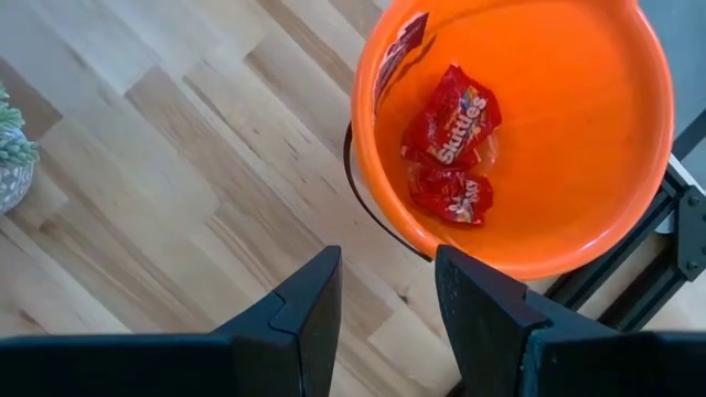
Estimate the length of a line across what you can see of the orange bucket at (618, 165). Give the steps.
True size ≈ 16.7 cm
Edges: (354, 140), (672, 140)
Size in pixels = 672 - 354 = 318 px
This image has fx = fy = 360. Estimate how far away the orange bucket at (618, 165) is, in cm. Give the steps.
Distance from the camera = focal length × true size / size in pixels = 360 × 16.7 / 318 = 18.9 cm
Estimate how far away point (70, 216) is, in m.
0.286
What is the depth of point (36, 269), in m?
0.285
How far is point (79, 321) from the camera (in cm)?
28.9
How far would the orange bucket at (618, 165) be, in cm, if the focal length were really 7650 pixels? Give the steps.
Distance from the camera = focal length × true size / size in pixels = 7650 × 16.7 / 318 = 401.7 cm
